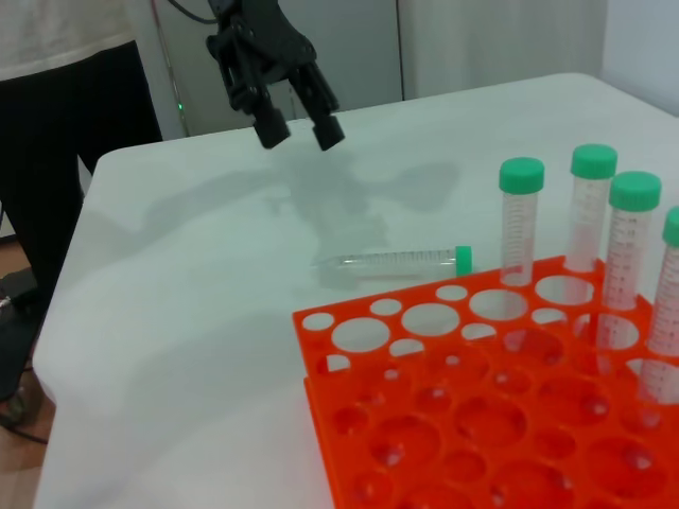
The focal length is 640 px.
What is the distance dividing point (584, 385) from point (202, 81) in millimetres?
1630

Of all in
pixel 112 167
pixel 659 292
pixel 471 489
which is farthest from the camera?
pixel 112 167

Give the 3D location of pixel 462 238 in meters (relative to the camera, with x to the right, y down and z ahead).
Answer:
(0.094, -0.015, 0.522)

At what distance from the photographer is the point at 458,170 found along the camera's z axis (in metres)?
0.63

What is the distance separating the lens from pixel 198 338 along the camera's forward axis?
1.432 feet

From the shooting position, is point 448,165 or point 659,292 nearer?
point 659,292

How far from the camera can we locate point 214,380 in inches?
15.72

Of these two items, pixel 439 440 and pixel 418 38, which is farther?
pixel 418 38

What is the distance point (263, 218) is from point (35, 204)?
2.610 feet

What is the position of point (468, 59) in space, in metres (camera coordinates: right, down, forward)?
(0.238, -0.385, 1.260)

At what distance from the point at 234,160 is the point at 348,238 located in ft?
0.73

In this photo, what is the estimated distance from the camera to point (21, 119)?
3.617ft

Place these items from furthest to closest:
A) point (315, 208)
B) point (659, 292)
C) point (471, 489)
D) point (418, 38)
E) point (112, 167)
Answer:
point (418, 38) > point (112, 167) > point (315, 208) > point (659, 292) > point (471, 489)

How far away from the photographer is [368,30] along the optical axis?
160.2 centimetres

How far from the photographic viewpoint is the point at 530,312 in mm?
316

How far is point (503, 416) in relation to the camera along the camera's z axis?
0.27 meters

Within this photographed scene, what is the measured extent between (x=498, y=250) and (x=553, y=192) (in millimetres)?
111

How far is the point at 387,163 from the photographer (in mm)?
661

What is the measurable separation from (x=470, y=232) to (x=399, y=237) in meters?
0.06

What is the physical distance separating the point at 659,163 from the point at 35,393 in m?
1.55

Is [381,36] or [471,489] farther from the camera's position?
[381,36]

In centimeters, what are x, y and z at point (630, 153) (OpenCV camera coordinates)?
(27.4, -10.0, 62.6)

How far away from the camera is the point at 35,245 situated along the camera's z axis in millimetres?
1249
